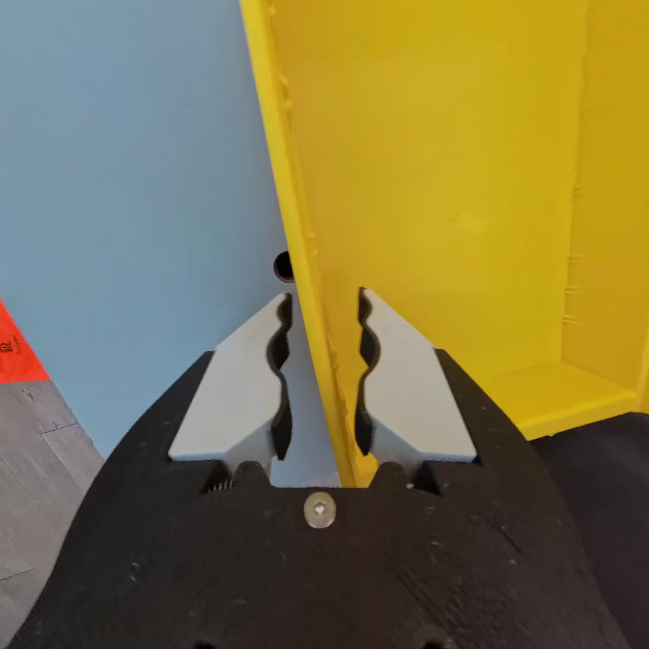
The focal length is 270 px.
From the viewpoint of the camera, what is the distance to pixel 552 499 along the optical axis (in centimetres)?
5.5

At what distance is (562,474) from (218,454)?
307 millimetres

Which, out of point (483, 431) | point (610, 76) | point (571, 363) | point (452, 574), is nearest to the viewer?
point (452, 574)

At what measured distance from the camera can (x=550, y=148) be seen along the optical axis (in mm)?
177

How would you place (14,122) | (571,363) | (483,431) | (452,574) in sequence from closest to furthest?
(452,574) < (483,431) < (14,122) < (571,363)

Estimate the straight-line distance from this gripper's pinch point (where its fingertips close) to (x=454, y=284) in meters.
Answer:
0.10

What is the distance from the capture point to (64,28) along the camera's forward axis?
0.425 ft

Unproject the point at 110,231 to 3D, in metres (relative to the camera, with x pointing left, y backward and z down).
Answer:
(0.122, -0.155, -0.053)

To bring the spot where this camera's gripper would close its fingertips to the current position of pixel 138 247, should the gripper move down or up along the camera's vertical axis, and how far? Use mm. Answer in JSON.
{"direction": "up", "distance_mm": 31}

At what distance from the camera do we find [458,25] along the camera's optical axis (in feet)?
0.49

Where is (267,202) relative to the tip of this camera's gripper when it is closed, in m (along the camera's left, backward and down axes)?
(0.034, -0.011, -0.059)

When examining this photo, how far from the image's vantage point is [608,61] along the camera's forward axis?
0.513 ft

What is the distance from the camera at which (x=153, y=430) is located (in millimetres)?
68

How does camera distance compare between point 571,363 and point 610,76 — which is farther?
point 571,363

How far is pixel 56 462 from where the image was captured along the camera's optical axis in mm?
1017

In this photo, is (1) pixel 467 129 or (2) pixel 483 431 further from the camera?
(1) pixel 467 129

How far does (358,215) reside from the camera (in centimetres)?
17.1

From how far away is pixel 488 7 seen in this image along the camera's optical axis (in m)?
0.15

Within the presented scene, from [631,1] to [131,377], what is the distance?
35.4 cm

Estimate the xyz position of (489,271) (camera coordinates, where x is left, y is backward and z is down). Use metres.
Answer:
(-0.118, -0.195, -0.038)

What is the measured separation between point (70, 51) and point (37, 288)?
12.2cm

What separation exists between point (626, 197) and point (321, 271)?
18.9 centimetres

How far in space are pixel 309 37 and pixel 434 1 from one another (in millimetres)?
71

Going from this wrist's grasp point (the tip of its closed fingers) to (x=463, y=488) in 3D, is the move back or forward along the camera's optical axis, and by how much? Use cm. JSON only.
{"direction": "back", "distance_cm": 9.5}

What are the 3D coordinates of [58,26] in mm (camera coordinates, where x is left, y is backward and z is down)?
(126, -129, -141)

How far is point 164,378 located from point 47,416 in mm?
1206
